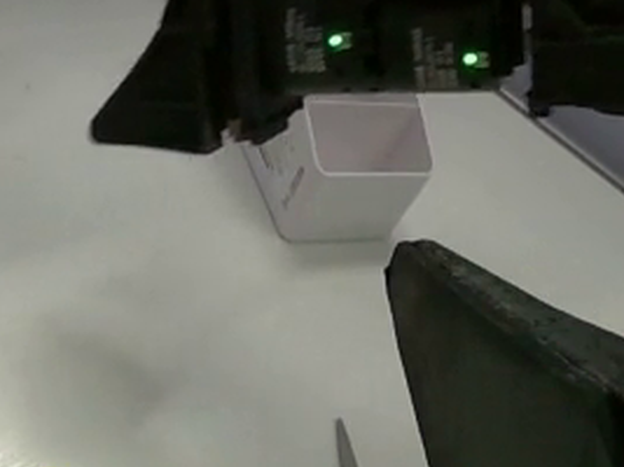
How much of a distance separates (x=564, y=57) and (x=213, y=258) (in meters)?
0.306

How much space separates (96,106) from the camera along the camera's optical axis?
676 millimetres

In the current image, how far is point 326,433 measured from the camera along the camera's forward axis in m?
0.559

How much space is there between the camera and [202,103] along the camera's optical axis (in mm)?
431

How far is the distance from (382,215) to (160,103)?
0.258 m

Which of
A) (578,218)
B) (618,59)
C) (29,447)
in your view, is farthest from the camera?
(578,218)

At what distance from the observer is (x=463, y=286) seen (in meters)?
0.125

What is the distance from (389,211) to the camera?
2.168ft

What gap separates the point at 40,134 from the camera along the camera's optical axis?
24.87 inches

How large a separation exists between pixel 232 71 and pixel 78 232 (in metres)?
0.210

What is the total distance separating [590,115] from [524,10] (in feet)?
1.841

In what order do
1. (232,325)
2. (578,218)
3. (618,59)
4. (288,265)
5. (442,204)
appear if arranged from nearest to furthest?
1. (618,59)
2. (232,325)
3. (288,265)
4. (442,204)
5. (578,218)

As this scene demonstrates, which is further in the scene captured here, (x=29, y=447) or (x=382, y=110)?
(x=382, y=110)

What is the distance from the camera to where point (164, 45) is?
1.403 ft

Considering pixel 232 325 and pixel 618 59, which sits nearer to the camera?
pixel 618 59

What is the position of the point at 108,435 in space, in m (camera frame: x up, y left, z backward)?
(-0.111, 0.111, -0.498)

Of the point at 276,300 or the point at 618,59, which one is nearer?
the point at 618,59

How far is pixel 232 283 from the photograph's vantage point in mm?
608

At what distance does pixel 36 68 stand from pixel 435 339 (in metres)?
0.604

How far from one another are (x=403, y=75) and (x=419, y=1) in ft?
0.111

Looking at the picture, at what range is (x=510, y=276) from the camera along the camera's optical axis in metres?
0.720

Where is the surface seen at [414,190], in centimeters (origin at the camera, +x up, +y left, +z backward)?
(3.0, -6.8, -64.7)

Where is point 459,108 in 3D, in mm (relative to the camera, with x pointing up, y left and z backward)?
(114, -131, -857)
